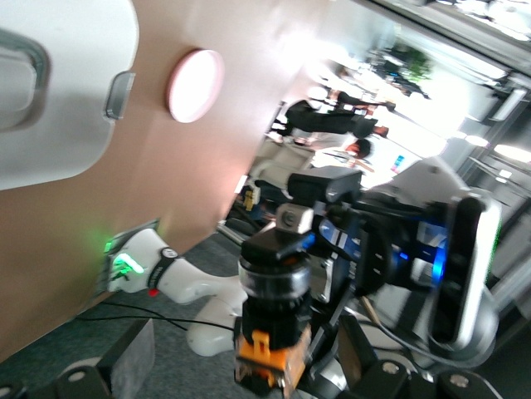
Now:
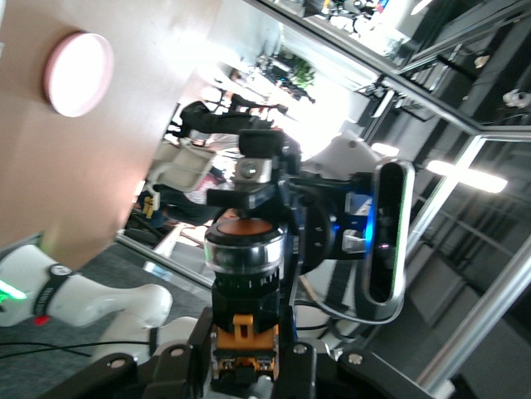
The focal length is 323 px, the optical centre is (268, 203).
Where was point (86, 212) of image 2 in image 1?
[194, 203]
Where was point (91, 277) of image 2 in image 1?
[194, 261]
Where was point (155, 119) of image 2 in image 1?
[258, 121]
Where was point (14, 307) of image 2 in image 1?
[135, 278]
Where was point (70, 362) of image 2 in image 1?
[172, 331]
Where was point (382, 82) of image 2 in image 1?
[511, 79]
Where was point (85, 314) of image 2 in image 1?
[184, 294]
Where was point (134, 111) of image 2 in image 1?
[239, 115]
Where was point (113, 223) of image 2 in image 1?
[215, 214]
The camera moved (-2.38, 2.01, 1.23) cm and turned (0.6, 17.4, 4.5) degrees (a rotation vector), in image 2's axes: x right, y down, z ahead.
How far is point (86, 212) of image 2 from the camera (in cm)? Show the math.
In image 1: (194, 203)
Lens distortion: small
With the camera's turn undone = (194, 203) rotated by (-0.6, -17.4, -4.5) degrees = (80, 217)
Parallax in x = 80 - 86 = -6 px, too small to triangulate
Depth by eye ≈ 107.6 cm
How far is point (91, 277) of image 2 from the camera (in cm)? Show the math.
In image 1: (194, 261)
Lens distortion: small
With the camera's turn undone = (194, 261) rotated by (-0.6, -17.4, -4.5) degrees = (85, 283)
Parallax in x = 85 - 91 = -6 px, too small to triangulate
Depth by eye ≈ 129.9 cm
